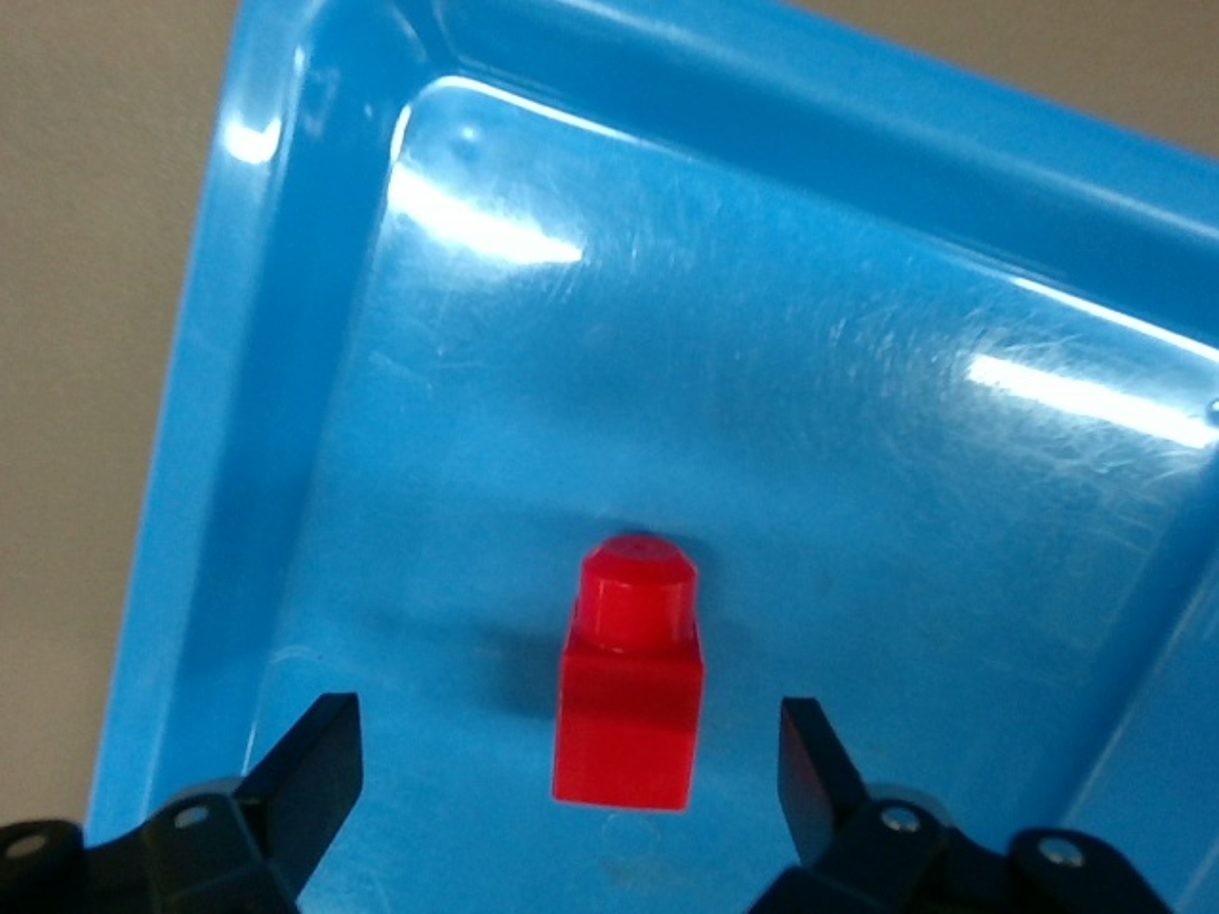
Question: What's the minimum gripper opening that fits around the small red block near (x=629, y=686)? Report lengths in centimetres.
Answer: 3.1 cm

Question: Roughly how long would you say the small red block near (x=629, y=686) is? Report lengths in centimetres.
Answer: 6.2 cm

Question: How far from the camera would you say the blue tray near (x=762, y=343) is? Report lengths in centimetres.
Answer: 16.8 cm

